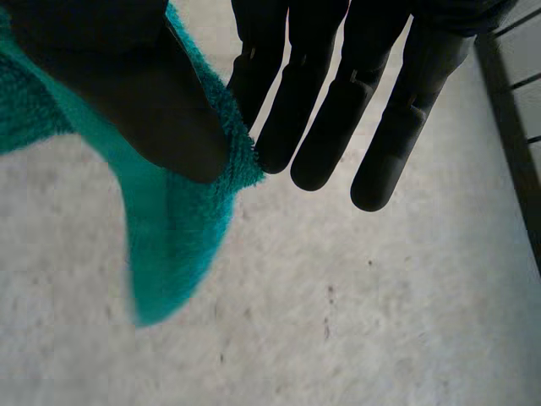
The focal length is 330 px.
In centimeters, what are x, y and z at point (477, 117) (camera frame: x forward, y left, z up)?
(106.0, -67.3, 26.4)

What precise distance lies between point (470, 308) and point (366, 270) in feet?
1.243

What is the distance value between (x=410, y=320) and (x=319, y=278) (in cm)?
26.7

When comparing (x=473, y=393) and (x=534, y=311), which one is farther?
(x=534, y=311)

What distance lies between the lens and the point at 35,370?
40.0cm

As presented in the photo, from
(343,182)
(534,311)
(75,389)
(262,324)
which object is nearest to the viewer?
(75,389)

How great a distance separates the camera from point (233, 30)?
0.638 m

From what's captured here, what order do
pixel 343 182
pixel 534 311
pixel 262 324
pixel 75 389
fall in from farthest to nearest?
1. pixel 534 311
2. pixel 343 182
3. pixel 262 324
4. pixel 75 389

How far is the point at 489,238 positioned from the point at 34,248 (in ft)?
3.604

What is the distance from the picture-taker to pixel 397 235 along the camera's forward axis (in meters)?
0.771

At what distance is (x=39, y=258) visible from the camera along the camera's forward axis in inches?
16.62

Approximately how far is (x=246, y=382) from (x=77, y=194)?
387mm

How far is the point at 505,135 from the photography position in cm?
110.7

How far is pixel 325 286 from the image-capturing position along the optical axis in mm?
645

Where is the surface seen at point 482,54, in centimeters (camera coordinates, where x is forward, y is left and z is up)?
(115.2, -75.0, 50.9)

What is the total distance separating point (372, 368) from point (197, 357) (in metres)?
0.372

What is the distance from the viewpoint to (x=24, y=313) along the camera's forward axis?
1.329 feet

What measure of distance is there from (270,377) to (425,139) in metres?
0.712

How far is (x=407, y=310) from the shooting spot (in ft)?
2.436

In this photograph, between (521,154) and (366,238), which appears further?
(521,154)

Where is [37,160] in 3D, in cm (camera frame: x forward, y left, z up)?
(43.9, 30.6, 5.3)

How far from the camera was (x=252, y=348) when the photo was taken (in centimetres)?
54.9

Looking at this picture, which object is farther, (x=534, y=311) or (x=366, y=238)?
(x=534, y=311)
